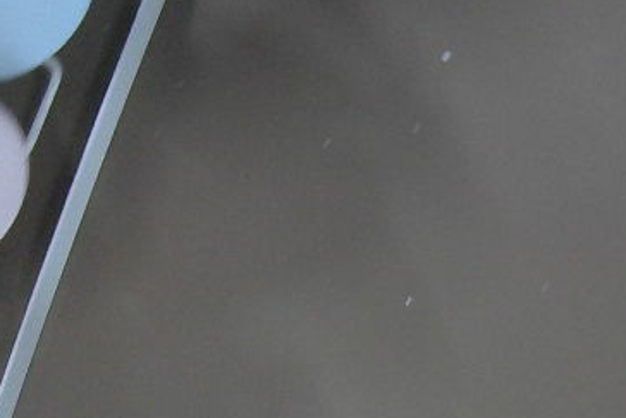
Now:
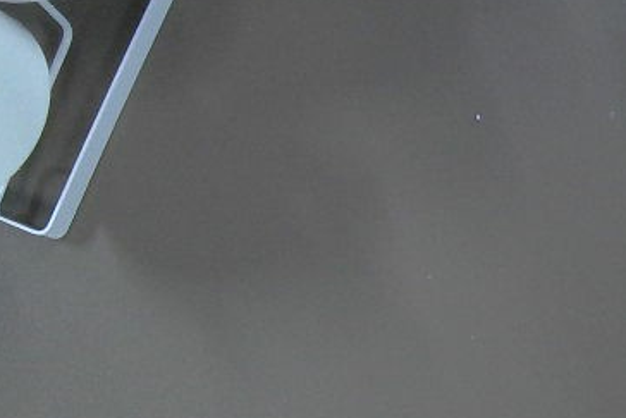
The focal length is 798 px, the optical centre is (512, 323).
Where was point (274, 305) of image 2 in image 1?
[272, 358]
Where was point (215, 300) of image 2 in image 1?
[211, 356]
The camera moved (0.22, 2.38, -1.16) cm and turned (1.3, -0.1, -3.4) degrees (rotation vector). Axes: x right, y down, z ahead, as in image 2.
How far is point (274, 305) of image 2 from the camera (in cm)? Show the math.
Match in image 1: (272, 358)
Lens distortion: small
Without the rotation = (272, 358) rotated by (-1.3, 0.1, 3.4) degrees = (271, 362)
Disparity in y = 362 - 305 = 57 px
Pixels from centre = 362 - 323 = 39 px
Depth = (focal length · move down - pixels from centre · move ahead) / disparity = (798 · 2.38 - 39 · (-1.16)) / 57 = (1899.24 - (-45.24)) / 57 = 1944.48 / 57 = 34.1 cm
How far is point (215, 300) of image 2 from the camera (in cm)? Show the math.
Match in image 1: (211, 356)
Lens distortion: small
Without the rotation = (211, 356) rotated by (-1.3, 0.1, 3.4) degrees = (210, 356)
Disparity in y = 356 - 300 = 56 px
Pixels from centre = 356 - 323 = 33 px
Depth = (focal length · move down - pixels from centre · move ahead) / disparity = (798 · 2.38 - 33 · (-1.16)) / 56 = (1899.24 - (-38.28)) / 56 = 1937.52 / 56 = 34.6 cm
